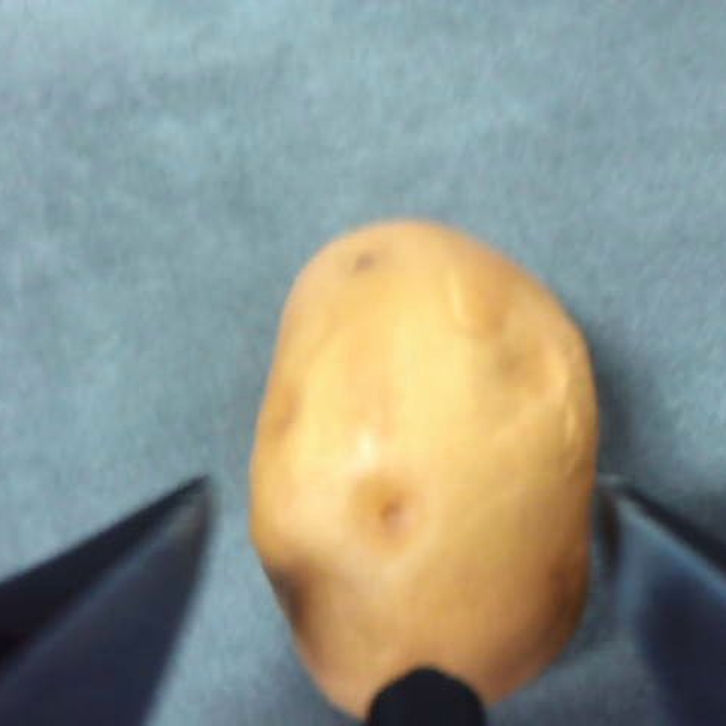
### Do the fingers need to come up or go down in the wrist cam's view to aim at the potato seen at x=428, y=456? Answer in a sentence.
In the wrist camera frame, the gripper points at the potato seen at x=428, y=456 by going up.

